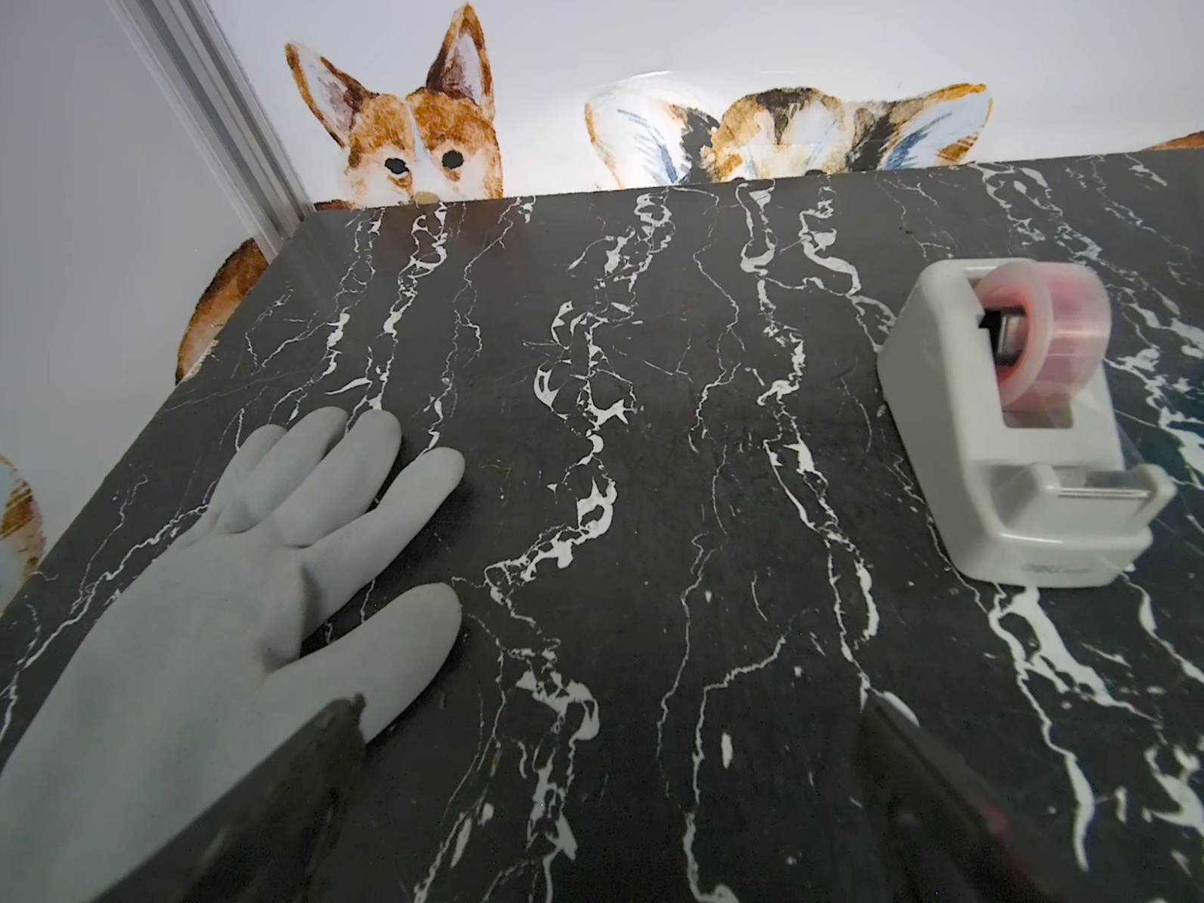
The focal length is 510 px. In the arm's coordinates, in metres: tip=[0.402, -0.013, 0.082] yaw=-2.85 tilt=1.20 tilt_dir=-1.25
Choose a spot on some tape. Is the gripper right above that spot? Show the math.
Tape: pixel (1056, 293)
Where the gripper would land: (630, 798)
Gap right in the picture ≈ 0.150 m
Gap up in the picture ≈ 0.121 m
Picture right, in the arm's axes = (cos(yaw), sin(yaw)) = (cos(-2.85), sin(-2.85)) = (-0.958, -0.287)
Picture up, in the arm's axes = (-sin(yaw), cos(yaw)) = (0.287, -0.958)
Move = gap right · picture right + gap up · picture up = 0.150 · (-0.958, -0.287) + 0.121 · (0.287, -0.958) = (-0.109, -0.159) m
Goal = tip + move = (0.402, -0.013) + (-0.109, -0.159) = (0.293, -0.172) m
Length of the move = √((-0.109)² + (-0.159)²) = 0.193 m
Lined up (within 0.02 m)? 0.193 ≥ 0.02, so no
